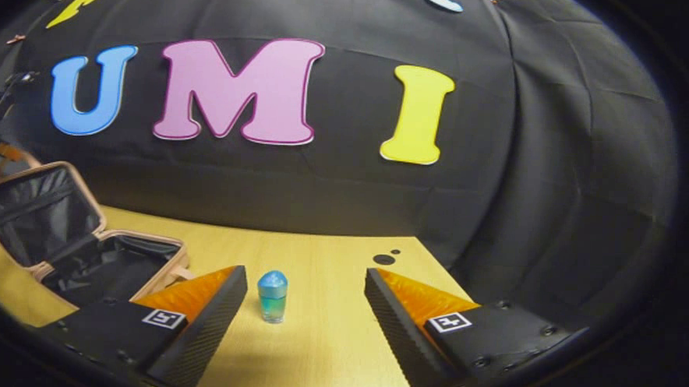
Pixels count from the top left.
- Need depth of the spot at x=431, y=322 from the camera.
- 7.3 centimeters
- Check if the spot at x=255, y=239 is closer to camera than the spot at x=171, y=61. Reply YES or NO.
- NO
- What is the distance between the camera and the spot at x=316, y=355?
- 24.2 centimeters
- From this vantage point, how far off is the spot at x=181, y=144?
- 42.0 centimeters
